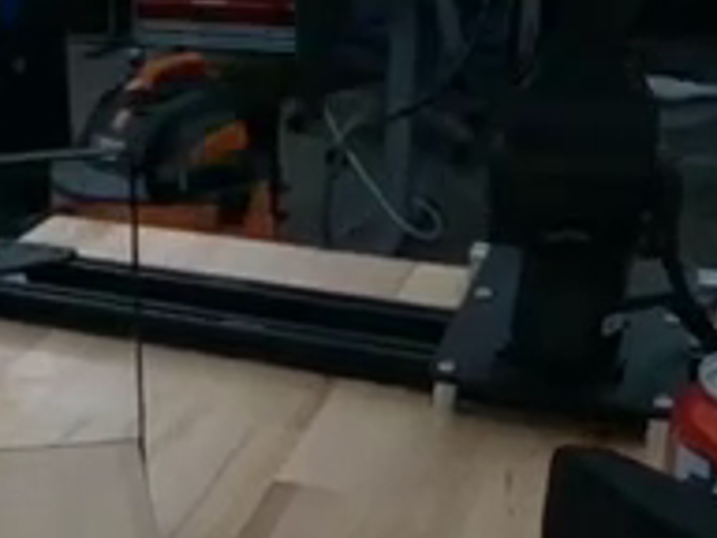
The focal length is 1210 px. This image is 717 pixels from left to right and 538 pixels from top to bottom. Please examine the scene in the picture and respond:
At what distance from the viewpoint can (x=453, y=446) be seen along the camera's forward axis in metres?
0.639

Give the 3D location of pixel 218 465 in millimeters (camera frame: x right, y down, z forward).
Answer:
(-72, 99, 609)

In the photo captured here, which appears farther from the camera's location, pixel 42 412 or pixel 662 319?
pixel 662 319

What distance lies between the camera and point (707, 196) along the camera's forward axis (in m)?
3.409

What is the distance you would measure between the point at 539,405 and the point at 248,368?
0.165m

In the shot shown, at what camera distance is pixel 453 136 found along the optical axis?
3287 millimetres

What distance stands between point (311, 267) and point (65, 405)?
0.751 ft

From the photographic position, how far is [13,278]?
2.553 ft

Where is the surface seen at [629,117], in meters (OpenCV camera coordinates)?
(0.123, -0.071, 0.613)

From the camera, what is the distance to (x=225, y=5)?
3.602 m

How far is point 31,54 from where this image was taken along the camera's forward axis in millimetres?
3184

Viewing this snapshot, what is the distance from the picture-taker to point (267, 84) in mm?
2633

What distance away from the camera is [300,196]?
306.8cm

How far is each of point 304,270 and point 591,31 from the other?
0.288 meters

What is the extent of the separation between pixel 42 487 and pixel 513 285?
1.139 ft

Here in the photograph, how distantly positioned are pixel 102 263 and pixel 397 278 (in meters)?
0.197

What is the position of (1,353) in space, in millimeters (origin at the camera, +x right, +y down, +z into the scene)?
(-217, 51, 713)

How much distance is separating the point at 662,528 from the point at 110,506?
1.376 ft

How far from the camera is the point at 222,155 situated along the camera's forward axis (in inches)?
95.81
